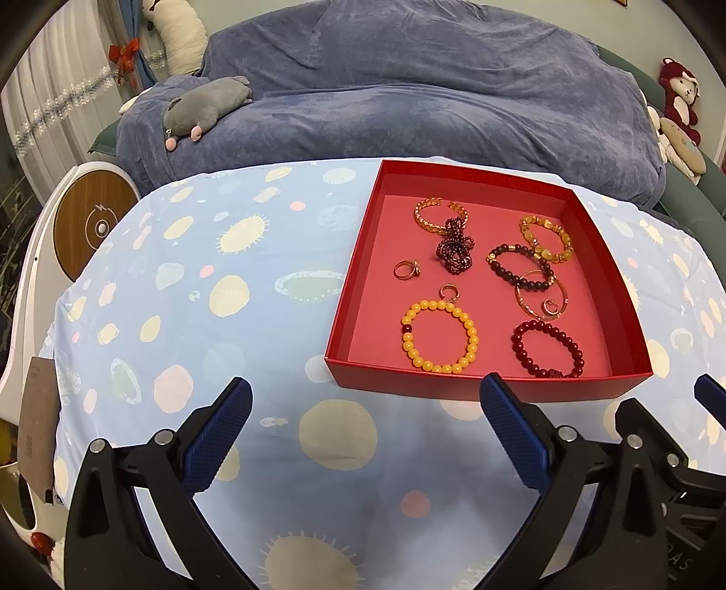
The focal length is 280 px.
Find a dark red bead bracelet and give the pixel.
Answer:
(547, 348)

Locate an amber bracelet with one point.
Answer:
[546, 237]

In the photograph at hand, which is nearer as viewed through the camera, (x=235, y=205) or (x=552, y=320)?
(x=552, y=320)

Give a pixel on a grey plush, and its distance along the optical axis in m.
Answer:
(207, 107), 0.732 m

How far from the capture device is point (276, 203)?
1.107 ft

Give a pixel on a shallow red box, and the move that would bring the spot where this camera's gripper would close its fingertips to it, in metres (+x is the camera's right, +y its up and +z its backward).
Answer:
[472, 390], offset (0.067, -0.025, -0.025)

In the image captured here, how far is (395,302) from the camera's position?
0.231 m

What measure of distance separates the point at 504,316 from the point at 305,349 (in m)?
0.165

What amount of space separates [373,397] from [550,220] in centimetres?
30.1

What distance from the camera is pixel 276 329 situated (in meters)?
0.223

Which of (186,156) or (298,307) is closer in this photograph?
(298,307)

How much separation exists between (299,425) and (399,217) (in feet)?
0.751

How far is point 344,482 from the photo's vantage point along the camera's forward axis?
149 mm

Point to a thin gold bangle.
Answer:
(540, 295)

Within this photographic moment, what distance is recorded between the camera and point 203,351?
0.213 metres

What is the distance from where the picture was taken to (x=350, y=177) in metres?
0.365

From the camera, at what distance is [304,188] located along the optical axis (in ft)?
1.162

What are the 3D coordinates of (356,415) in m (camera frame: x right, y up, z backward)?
(-0.005, -0.082, -0.178)

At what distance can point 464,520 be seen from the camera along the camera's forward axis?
4.93 inches

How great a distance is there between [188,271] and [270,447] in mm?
220

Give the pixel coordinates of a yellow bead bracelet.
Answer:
(439,336)

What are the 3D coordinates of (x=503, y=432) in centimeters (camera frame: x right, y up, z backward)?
(4.8, -4.7, -7.9)
